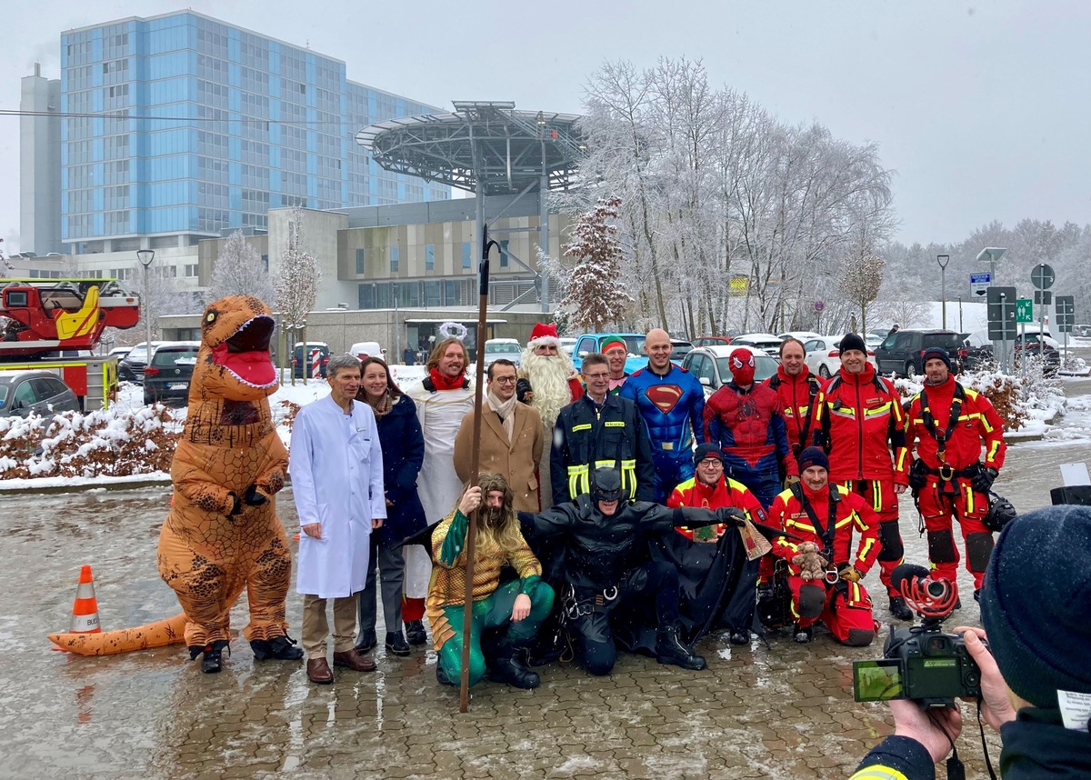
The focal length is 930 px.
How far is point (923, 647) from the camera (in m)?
1.68
